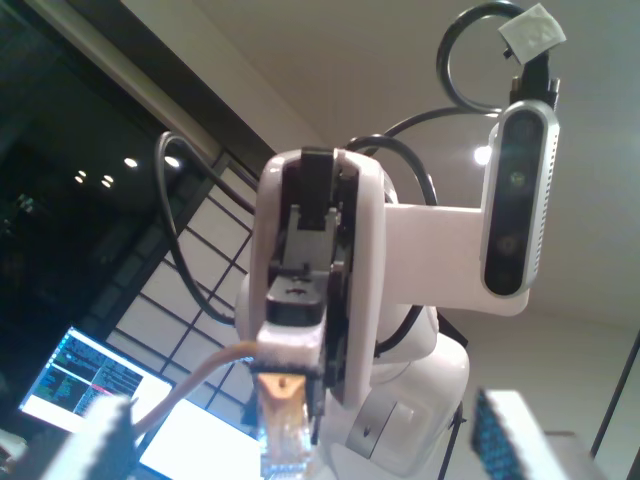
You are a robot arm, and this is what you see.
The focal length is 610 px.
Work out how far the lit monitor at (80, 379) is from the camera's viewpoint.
approximately 1.99 metres
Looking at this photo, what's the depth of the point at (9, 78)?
approximately 2.34 metres
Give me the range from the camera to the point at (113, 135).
approximately 2.53 metres
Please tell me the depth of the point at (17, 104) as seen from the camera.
approximately 2.35 metres
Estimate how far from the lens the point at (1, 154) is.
approximately 2.32 metres
